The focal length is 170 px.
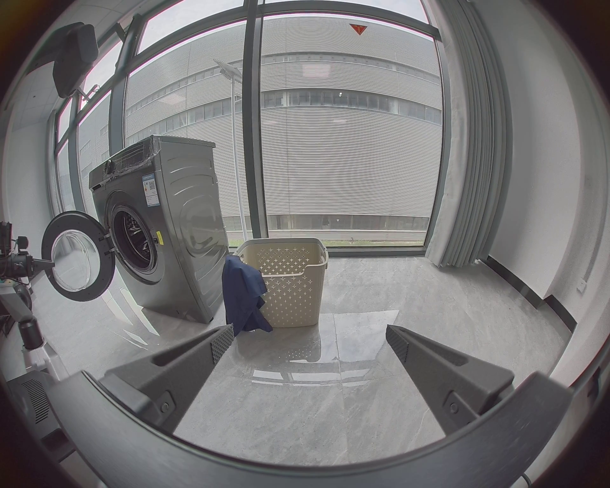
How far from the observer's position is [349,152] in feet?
3.520

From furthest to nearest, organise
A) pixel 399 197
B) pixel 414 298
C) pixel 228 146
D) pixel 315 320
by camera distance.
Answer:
pixel 399 197, pixel 228 146, pixel 414 298, pixel 315 320

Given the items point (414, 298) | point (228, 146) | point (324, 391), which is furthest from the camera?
point (228, 146)

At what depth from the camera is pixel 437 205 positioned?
1.161 m

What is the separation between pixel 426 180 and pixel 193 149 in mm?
1586

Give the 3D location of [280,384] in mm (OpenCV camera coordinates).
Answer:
(-91, 513, 479)

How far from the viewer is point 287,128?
3.295ft

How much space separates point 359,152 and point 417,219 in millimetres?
772

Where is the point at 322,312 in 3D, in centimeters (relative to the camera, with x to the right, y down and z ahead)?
(9.0, 35.7, 80.5)

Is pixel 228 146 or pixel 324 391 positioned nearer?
pixel 324 391

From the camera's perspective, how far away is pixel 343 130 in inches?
39.49

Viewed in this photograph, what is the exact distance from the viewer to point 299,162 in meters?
1.112

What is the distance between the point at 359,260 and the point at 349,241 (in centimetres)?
18.9

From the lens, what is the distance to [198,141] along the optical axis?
1.900 ft

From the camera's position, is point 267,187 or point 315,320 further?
point 267,187

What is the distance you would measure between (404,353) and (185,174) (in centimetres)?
77.7

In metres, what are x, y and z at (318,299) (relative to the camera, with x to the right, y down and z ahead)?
(0.055, 0.233, 0.657)

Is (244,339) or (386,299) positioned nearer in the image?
(244,339)

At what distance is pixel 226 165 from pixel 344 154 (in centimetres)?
86.3

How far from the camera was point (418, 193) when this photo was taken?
1174 mm

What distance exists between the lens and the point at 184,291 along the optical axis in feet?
1.960

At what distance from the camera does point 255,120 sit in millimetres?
907

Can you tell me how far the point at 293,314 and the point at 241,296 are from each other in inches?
9.68
